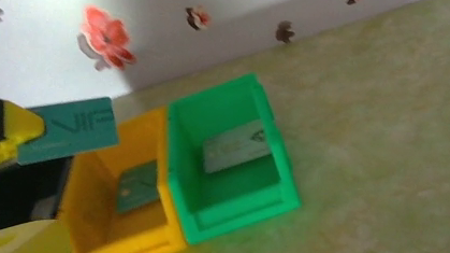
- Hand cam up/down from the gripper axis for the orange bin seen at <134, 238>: down
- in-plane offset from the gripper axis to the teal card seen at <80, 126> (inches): left: 7.1, down: 5.4
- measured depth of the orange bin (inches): 16.6
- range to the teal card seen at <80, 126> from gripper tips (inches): 13.8
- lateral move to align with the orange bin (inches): left: 5.5
